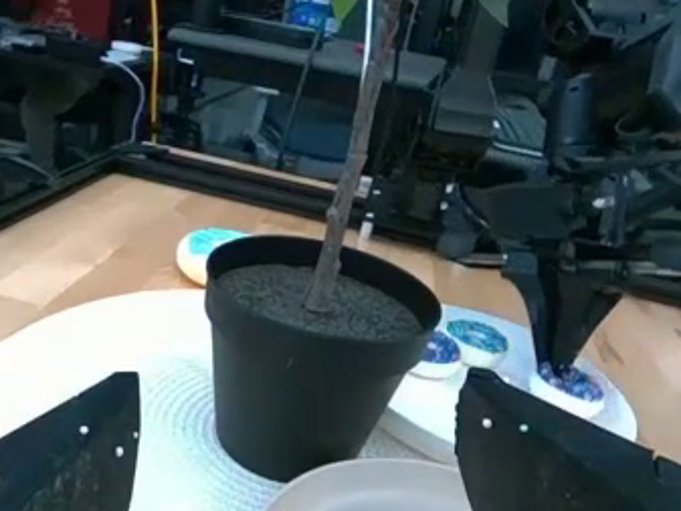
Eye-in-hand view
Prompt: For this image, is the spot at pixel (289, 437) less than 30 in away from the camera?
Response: Yes

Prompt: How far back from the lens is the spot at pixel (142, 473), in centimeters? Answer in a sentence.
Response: Along the camera's viewing axis, the spot at pixel (142, 473) is 31.3 cm out.

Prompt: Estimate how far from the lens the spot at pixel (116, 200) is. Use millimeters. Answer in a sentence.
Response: The range from the camera to the spot at pixel (116, 200) is 682 mm.

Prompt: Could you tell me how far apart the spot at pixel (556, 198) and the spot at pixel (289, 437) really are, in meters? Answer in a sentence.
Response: The spot at pixel (556, 198) and the spot at pixel (289, 437) sit about 0.218 m from each other.

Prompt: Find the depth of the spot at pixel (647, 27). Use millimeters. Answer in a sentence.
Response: In camera coordinates, the spot at pixel (647, 27) has a depth of 438 mm.

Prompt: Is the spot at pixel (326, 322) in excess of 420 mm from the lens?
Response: No

